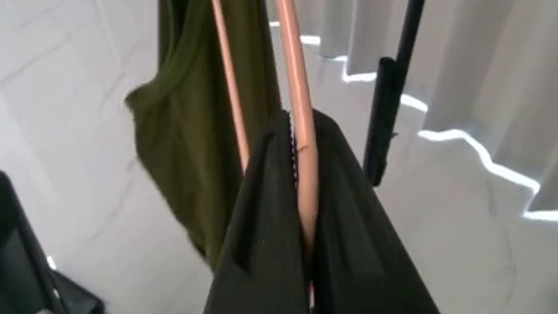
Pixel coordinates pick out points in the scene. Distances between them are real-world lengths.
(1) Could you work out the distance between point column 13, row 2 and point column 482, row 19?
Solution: ~6.9 ft
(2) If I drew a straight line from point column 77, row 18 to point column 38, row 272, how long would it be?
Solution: ~6.4 ft
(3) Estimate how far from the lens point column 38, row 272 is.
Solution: ~1.5 ft
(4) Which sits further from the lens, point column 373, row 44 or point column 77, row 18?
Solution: Point column 77, row 18
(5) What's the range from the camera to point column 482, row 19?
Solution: ~4.4 ft
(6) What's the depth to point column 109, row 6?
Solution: ~7.2 ft
